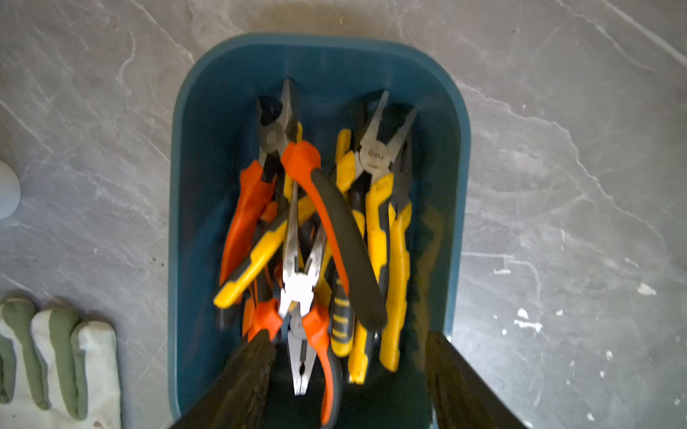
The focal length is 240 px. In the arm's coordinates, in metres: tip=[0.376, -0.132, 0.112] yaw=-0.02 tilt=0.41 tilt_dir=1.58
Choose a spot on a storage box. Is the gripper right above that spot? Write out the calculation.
Storage box: pixel (193, 167)
Where the gripper would land: (347, 291)
Gap right in the image ≈ -0.091 m
Gap up in the image ≈ 0.070 m
Image right, in the arm's axes = (cos(yaw), sin(yaw)) = (cos(-0.02), sin(-0.02)) = (1.000, -0.020)
Image up, in the arm's axes = (-sin(yaw), cos(yaw)) = (0.020, 1.000)
Move = gap right × image right + gap up × image up = -0.091 × (1.000, -0.020) + 0.070 × (0.020, 1.000) = (-0.090, 0.072) m
Goal = tip + move = (0.376, -0.132) + (-0.090, 0.072) = (0.286, -0.060) m
Length of the move = √((-0.090)² + 0.072²) = 0.115 m
Lined up (within 0.02 m)? 0.115 ≥ 0.02, so no
